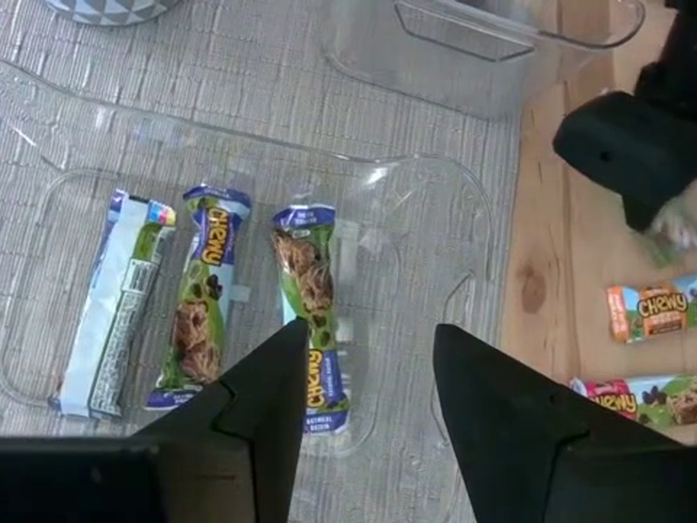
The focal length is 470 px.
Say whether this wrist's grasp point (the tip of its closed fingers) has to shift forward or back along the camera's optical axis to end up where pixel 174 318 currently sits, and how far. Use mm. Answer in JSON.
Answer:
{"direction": "forward", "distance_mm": 160}

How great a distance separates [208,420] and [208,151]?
270 mm

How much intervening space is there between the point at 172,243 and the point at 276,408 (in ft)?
0.778

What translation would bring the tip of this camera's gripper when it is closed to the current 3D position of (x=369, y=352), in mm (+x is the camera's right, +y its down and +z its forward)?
(6, 38, 191)

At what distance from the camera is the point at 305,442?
287 millimetres

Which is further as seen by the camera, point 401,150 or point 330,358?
point 401,150

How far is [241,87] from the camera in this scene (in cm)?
31.5

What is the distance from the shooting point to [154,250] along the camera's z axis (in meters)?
0.274

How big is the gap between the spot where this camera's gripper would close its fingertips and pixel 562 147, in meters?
0.199

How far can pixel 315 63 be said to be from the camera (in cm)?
32.6

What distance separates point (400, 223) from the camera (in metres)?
0.317

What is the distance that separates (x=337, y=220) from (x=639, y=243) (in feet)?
0.722

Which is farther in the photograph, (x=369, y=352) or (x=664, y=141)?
(x=369, y=352)

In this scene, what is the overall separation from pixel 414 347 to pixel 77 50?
294mm

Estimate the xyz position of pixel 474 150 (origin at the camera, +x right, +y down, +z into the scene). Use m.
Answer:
(0.088, -0.078, 0.334)

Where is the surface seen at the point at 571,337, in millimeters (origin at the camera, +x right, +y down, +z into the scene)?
(152, 52, 323)

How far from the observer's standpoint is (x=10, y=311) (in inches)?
10.70

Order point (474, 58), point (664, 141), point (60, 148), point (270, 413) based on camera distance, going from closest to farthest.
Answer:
point (270, 413), point (664, 141), point (60, 148), point (474, 58)

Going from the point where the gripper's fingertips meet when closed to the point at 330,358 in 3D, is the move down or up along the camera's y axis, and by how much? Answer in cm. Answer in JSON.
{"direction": "down", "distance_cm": 3.7}

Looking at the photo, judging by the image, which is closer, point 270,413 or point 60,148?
point 270,413

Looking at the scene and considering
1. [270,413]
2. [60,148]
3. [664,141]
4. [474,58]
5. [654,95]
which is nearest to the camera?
[270,413]

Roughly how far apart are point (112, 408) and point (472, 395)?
239 mm

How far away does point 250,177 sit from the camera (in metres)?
0.306

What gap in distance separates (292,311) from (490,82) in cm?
22.0

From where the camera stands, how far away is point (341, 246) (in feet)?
1.013

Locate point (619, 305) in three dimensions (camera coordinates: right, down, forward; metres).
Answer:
(0.188, 0.031, 0.328)

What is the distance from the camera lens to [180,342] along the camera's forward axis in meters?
0.265
